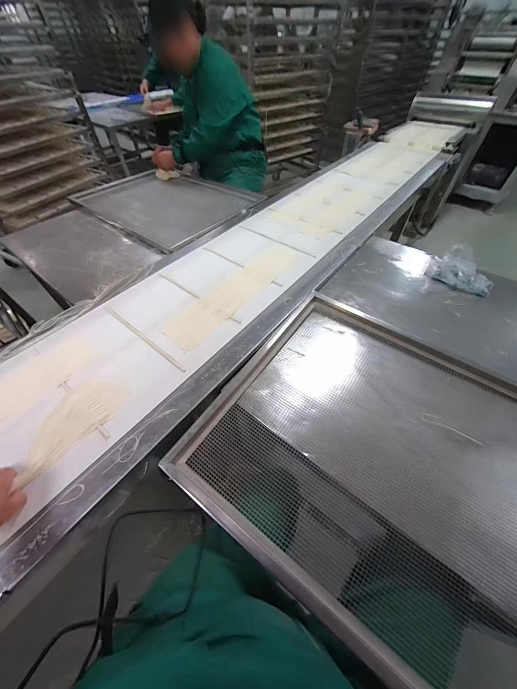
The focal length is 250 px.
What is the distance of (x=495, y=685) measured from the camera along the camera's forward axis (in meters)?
0.782

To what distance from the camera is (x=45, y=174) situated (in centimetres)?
165.4

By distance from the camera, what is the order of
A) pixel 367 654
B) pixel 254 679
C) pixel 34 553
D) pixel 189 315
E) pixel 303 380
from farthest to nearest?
pixel 189 315, pixel 303 380, pixel 34 553, pixel 367 654, pixel 254 679

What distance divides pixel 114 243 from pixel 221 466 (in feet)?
3.206

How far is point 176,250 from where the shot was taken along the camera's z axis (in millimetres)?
934

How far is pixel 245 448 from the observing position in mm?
516

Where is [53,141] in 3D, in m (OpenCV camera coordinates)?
(-1.368, -1.356, 1.671)

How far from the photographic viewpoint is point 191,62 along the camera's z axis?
1.220 meters

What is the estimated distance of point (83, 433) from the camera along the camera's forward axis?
506 mm

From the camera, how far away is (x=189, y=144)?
1.302 metres

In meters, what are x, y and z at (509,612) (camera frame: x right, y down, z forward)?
(0.375, 0.399, 0.373)

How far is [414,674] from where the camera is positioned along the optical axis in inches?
13.36

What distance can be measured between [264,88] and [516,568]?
3014 mm

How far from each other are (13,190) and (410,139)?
2.701 meters

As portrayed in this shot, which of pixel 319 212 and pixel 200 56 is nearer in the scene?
pixel 319 212

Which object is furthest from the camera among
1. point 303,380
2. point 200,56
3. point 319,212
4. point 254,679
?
point 200,56

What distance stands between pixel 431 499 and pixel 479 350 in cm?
42.4

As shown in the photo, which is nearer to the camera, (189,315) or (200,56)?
(189,315)

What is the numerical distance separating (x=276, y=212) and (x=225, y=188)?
17.03 inches

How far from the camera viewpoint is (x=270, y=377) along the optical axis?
0.614 meters

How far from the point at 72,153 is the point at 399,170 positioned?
2.145 m

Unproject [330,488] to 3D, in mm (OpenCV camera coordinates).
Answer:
(136, 270, 470)

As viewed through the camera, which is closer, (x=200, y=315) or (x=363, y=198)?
(x=200, y=315)
